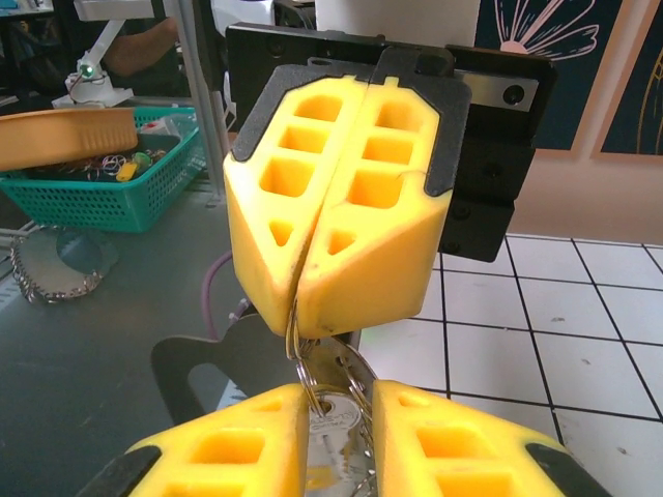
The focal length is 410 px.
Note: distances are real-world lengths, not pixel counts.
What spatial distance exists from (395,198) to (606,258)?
2.065 ft

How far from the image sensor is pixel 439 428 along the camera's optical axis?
0.230ft

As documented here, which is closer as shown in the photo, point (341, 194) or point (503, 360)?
point (341, 194)

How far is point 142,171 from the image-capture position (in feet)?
2.05

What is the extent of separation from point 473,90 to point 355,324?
0.09 m

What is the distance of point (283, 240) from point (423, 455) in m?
0.05

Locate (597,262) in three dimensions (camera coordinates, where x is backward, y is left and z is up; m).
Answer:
(-0.579, -0.380, -0.014)

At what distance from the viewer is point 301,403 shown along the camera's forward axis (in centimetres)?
8.1

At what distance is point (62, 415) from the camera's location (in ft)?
1.32

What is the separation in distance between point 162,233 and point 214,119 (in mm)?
209

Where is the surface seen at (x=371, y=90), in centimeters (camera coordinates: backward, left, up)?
(-10.3, -1.0, 4.1)

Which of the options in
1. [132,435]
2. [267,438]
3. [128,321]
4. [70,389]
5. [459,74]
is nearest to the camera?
[267,438]

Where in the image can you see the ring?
(298, 357)

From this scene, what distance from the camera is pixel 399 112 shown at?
4.03 inches

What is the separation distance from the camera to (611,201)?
25.62 inches

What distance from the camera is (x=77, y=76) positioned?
1095 millimetres

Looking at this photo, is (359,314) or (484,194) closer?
(359,314)

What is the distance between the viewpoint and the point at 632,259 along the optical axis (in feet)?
1.91
